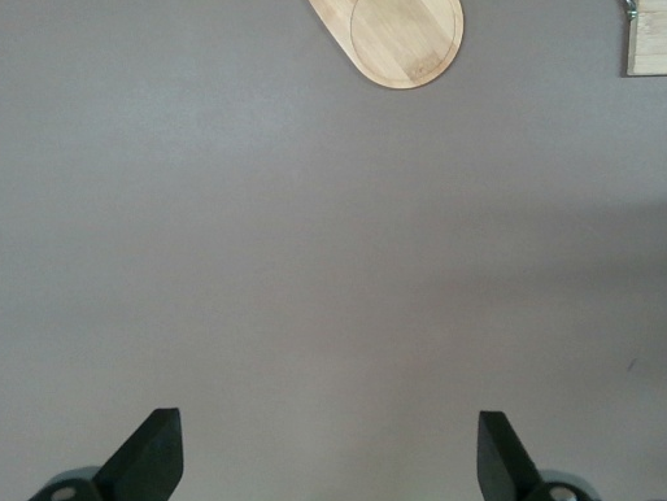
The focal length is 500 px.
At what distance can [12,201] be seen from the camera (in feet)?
2.18

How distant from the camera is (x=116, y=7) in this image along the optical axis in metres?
0.61

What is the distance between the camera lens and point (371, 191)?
0.62m

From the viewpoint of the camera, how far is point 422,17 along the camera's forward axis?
56.6 cm

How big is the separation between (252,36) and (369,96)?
0.507 feet

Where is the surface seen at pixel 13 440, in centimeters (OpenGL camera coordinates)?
(-45.3, -27.0, -73.5)

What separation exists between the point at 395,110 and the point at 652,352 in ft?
1.49

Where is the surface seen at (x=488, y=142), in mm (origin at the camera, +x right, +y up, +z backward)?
(187, 130, -595)

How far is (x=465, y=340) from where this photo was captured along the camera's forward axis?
646mm

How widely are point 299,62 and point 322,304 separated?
0.30 metres

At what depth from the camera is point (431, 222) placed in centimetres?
62.1

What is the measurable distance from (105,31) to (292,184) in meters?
0.29

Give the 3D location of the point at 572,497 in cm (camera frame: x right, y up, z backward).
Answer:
(4.9, -5.1, -10.0)

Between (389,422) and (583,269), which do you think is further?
(389,422)

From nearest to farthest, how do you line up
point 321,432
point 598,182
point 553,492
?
point 553,492, point 598,182, point 321,432

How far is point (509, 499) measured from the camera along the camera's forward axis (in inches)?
4.51

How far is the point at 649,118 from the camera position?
57.2 centimetres

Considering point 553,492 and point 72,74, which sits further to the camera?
point 72,74

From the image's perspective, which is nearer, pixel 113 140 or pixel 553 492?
pixel 553 492

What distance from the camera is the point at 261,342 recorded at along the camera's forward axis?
2.205 ft

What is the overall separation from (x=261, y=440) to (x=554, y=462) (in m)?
0.40

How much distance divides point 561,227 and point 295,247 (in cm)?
33.3

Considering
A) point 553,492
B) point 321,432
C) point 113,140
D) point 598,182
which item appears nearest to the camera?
point 553,492
